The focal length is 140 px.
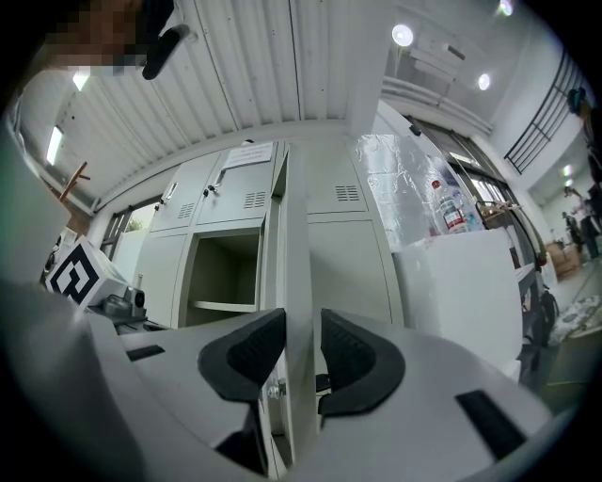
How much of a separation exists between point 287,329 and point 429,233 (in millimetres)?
522

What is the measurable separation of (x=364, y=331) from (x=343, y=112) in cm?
189.7

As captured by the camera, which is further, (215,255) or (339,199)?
(215,255)

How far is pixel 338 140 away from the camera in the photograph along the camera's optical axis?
1.788ft

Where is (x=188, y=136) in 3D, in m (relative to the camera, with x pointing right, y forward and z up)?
(-1.446, 1.260, 1.318)

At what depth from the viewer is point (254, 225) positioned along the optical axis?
1.282 ft

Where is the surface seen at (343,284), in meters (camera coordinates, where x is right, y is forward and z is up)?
(0.093, 0.309, -0.102)

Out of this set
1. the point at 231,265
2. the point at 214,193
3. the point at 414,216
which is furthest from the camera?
the point at 231,265

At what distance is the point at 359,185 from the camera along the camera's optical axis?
426mm

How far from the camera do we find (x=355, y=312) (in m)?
0.283

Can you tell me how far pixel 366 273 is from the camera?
1.035 ft

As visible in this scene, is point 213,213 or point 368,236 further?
point 213,213

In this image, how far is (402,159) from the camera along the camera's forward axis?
0.541 metres

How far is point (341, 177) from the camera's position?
447mm

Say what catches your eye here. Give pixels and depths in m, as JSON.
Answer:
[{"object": "open locker door", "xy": [297, 235], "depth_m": 0.122}, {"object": "white paper label", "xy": [247, 152], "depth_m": 0.550}]

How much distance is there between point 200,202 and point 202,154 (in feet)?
4.984

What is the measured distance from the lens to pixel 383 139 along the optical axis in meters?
0.615

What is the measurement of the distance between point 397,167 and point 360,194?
32.1 centimetres
